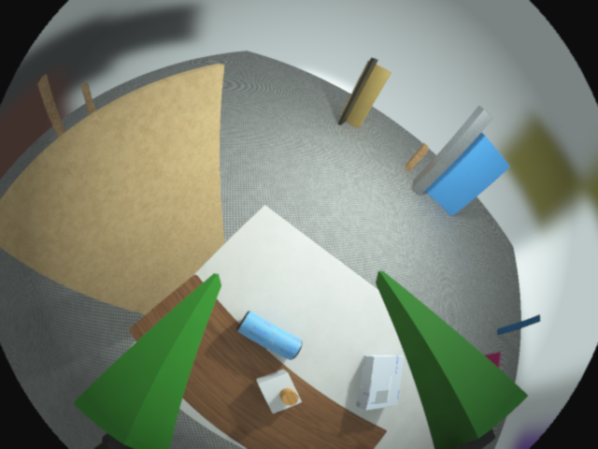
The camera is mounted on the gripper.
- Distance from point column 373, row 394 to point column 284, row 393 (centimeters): 22.4 cm
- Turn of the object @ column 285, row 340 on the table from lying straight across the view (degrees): 28°
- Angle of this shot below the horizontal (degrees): 55°
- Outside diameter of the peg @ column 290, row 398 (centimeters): 3.1 cm
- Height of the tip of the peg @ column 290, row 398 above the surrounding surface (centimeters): 3.0 cm
